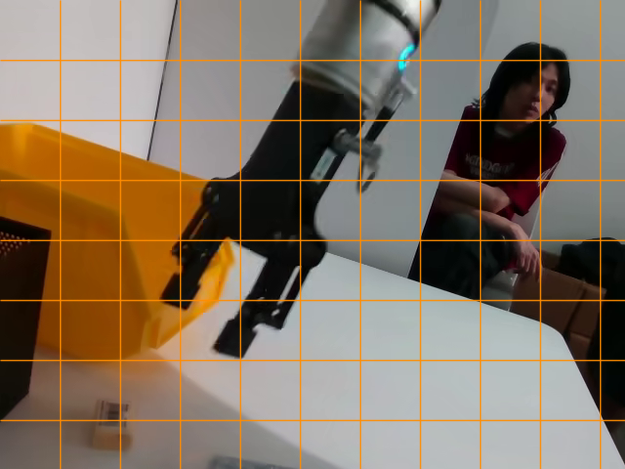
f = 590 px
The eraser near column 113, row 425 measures 21 millimetres across.
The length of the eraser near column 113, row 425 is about 30 millimetres.
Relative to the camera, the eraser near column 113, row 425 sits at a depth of 350 millimetres.
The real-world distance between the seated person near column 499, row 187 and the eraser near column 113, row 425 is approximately 1600 millimetres.
